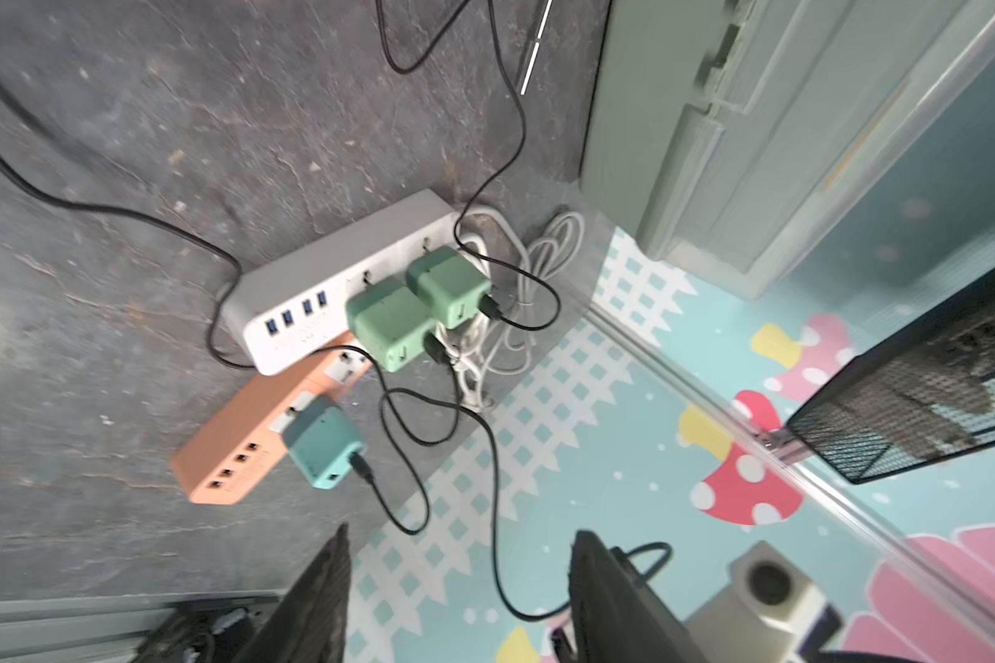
jaw tips to the white power strip seen at (285, 306) forward along the gripper's axis: 14.5 cm
jaw tip to the orange power strip seen at (223, 461) distance: 22.9 cm
fingertip distance (the teal charger adapter seen at (323, 438)): 20.8 cm
lateral correction for the white power strip seen at (285, 306): left
